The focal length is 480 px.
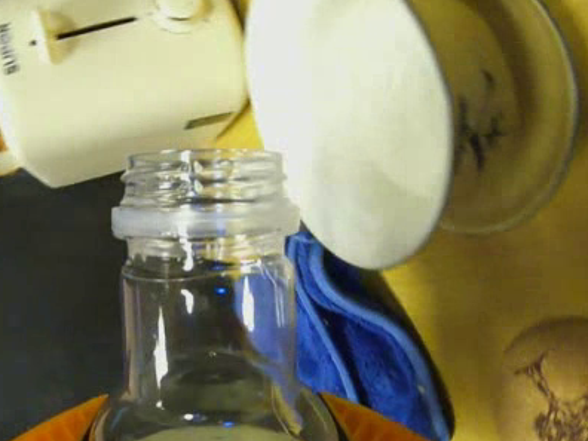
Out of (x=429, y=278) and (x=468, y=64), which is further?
(x=429, y=278)

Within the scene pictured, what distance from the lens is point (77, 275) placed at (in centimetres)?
46.2

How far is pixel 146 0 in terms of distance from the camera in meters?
0.306

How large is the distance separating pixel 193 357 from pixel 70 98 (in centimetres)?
25.7

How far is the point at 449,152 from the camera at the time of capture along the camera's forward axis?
0.099 metres

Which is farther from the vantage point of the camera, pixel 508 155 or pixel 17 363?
pixel 17 363

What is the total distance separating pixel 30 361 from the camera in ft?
1.398

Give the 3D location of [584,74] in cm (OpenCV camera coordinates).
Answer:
(9.1, -4.8, 12.0)

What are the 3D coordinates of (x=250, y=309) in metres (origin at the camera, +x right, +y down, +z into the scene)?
(-0.009, 0.021, 0.097)

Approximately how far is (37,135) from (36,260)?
8.88 inches

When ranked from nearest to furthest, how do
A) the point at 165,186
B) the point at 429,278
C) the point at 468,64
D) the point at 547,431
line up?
1. the point at 165,186
2. the point at 468,64
3. the point at 547,431
4. the point at 429,278

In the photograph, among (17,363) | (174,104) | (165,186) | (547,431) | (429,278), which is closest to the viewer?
(165,186)

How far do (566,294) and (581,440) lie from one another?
65mm

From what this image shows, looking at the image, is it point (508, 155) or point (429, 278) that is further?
point (429, 278)

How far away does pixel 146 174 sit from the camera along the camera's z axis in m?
0.093

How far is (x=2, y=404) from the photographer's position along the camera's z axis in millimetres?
404

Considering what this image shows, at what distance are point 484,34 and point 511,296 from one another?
0.377ft

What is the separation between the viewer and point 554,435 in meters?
0.151

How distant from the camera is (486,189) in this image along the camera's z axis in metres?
0.150

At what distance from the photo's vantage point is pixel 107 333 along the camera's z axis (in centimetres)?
46.6

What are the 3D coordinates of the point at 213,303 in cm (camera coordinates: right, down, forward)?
(-1.6, 1.9, 9.4)

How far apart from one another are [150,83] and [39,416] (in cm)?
40.9

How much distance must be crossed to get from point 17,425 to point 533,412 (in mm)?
489
